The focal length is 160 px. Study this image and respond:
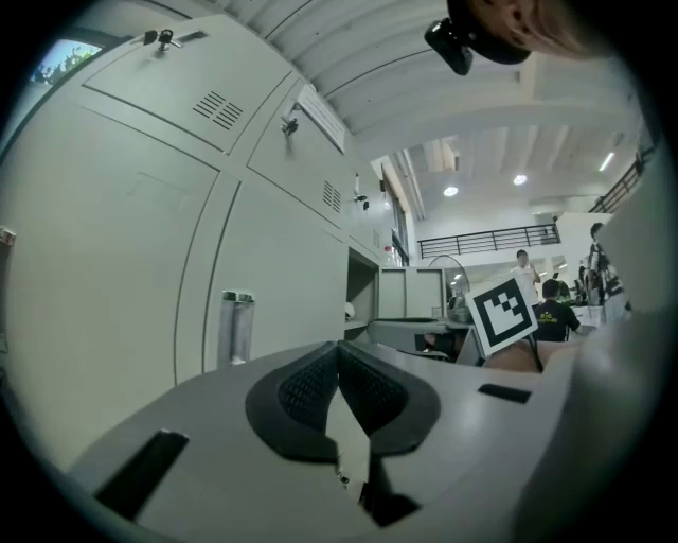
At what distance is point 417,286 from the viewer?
0.569 metres

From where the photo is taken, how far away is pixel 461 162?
352.8cm

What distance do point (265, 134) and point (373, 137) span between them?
151.4cm

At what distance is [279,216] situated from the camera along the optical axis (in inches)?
9.53

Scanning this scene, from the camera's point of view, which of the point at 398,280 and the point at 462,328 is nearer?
the point at 462,328

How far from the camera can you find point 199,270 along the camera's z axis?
14.4 centimetres

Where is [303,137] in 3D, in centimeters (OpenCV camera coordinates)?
(-7.4, -29.5, 30.2)

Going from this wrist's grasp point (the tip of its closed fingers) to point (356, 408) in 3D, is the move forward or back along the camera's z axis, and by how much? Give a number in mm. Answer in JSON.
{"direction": "back", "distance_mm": 30}

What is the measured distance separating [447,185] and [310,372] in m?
6.480

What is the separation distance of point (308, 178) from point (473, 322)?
360 millimetres

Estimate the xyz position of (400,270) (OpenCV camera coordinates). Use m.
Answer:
(0.252, 0.017, 0.596)

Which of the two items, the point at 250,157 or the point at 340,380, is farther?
the point at 250,157

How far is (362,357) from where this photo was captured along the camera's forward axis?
8.3cm

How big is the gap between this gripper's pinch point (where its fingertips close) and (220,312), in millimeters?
148

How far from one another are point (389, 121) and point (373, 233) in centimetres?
144.4

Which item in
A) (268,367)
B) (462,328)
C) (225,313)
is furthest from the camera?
(225,313)

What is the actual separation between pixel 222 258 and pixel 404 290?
1.894 ft

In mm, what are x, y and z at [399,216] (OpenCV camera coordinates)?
(2209, -1726, 5201)

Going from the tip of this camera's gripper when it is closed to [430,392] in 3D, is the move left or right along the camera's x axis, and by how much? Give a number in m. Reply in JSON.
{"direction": "right", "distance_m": 0.029}

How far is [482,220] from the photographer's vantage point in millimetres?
4577

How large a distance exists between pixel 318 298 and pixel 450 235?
21.993 feet

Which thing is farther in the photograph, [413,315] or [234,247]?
[413,315]

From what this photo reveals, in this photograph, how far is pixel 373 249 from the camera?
0.566m

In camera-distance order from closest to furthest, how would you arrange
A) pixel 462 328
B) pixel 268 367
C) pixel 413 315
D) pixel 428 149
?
1. pixel 268 367
2. pixel 462 328
3. pixel 413 315
4. pixel 428 149

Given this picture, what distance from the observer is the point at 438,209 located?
217.67 inches

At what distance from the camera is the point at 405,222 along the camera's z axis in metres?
5.765

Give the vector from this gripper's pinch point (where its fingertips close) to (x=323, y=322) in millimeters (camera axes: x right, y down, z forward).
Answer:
(-33, 58, 195)
